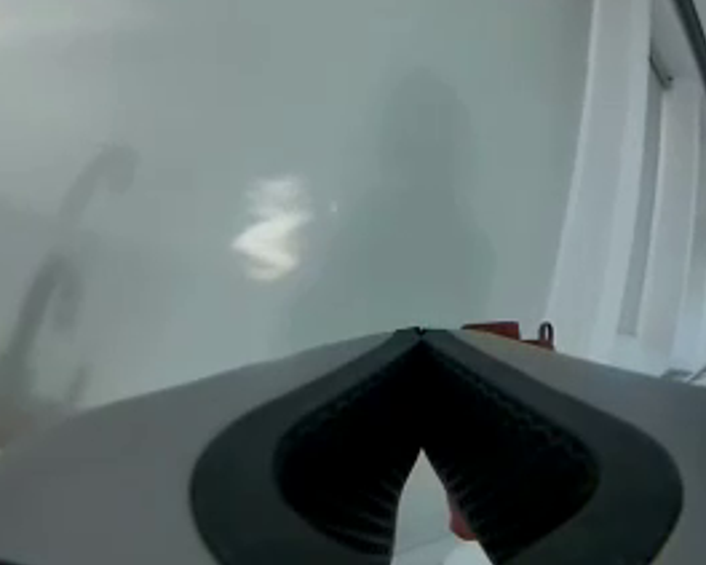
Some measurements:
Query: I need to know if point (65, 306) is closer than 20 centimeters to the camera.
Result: No.
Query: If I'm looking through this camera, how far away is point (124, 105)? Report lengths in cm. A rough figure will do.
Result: The depth is 46 centimeters.
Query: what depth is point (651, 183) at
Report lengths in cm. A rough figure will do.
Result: Close to 178 centimeters.
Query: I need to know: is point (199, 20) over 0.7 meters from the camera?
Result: No.
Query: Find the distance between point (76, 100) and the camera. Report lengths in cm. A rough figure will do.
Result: Around 43 centimeters.
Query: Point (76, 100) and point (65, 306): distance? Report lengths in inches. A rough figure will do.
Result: I'd say 10 inches.
